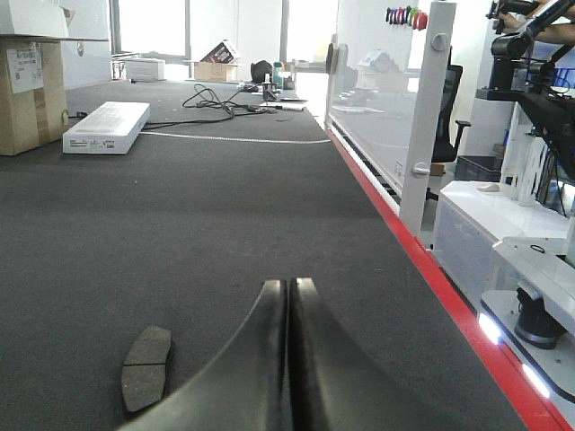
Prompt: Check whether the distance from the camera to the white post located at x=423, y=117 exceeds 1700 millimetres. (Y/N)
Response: N.

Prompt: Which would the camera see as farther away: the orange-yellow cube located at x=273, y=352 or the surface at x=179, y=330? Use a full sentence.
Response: I can't tell, because I don't see any orange-yellow cube.

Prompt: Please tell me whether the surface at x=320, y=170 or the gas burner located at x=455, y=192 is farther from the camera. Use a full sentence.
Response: I can't tell, because I don't see any gas burner.

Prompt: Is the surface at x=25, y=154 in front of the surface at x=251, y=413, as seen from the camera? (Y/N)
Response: N.

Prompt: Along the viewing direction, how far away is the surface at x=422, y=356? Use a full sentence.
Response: The distance from the camera to the surface at x=422, y=356 comes out to 417 millimetres.

